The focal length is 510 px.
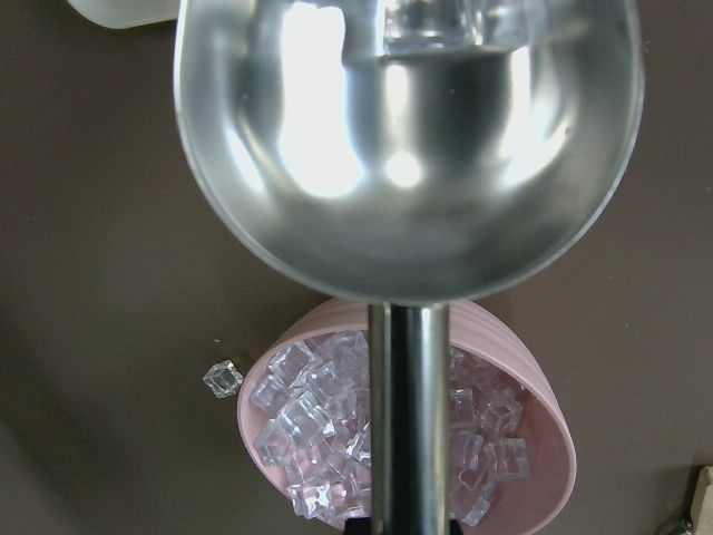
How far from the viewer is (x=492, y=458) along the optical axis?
346 mm

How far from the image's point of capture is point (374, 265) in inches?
4.73

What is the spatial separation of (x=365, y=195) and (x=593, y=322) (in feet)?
0.859

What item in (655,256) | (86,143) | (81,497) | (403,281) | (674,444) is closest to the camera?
(403,281)

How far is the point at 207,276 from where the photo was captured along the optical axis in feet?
1.293

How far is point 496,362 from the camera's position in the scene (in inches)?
10.08

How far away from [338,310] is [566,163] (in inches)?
7.47

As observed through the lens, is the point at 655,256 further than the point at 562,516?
No

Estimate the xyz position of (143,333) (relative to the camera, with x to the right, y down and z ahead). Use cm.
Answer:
(-18.6, 5.9, 44.7)

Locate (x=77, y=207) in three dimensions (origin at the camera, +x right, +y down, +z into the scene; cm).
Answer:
(-21.1, -4.4, 38.7)

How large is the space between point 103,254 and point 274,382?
19.5 centimetres

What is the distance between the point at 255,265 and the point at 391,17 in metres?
0.269

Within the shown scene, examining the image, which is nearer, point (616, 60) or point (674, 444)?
point (616, 60)

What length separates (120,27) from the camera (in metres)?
0.296

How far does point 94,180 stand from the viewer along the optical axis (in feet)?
1.209

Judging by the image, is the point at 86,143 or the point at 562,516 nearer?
the point at 86,143

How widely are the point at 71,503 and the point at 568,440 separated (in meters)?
0.608

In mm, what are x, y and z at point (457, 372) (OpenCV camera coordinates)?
(66, 71, 340)

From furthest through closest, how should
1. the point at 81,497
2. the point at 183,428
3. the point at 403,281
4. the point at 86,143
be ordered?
the point at 81,497 > the point at 183,428 > the point at 86,143 > the point at 403,281

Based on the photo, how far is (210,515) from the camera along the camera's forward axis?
585 mm

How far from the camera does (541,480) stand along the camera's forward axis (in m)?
0.320

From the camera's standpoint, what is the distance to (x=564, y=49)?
0.409ft

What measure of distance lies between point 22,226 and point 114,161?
122mm
